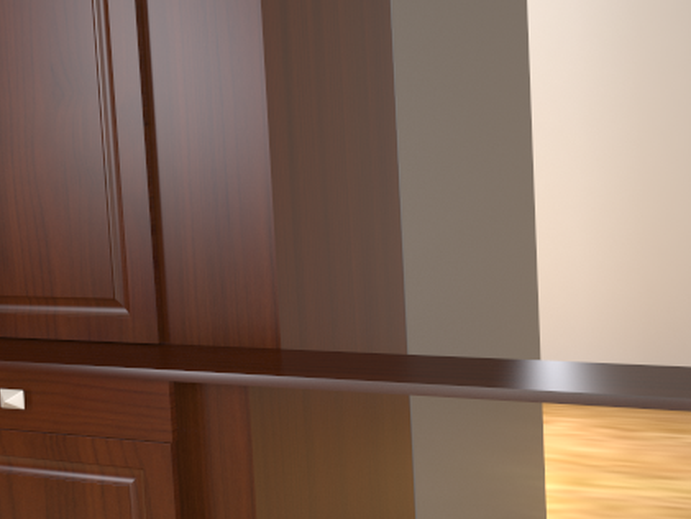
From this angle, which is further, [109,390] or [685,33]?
[685,33]

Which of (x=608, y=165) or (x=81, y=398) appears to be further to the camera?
(x=608, y=165)

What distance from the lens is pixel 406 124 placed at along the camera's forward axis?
2979mm

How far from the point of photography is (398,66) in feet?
9.63

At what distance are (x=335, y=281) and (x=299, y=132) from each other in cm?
30

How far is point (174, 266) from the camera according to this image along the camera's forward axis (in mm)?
2517

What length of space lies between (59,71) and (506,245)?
141 cm

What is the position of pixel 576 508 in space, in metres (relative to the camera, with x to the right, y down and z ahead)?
(0.64, 0.69, 4.18)

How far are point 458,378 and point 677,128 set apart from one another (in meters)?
3.53

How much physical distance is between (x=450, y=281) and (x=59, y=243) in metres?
0.98

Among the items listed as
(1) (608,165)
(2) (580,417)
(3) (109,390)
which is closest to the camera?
(3) (109,390)

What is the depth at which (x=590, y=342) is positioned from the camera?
5729 mm

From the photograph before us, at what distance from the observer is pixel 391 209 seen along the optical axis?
2.90m

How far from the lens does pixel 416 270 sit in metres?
3.03

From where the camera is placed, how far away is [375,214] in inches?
111

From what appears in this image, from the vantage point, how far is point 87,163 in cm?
253

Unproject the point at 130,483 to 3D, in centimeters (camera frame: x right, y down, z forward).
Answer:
(-36, 37, 240)

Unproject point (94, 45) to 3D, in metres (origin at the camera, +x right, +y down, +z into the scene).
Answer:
(-0.44, -0.37, 2.49)

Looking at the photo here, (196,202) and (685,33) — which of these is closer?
(196,202)

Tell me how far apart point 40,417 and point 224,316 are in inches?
14.2

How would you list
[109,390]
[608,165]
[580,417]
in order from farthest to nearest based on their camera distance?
[608,165] > [580,417] > [109,390]

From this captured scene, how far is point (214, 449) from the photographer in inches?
94.2

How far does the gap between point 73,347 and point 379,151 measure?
722 millimetres
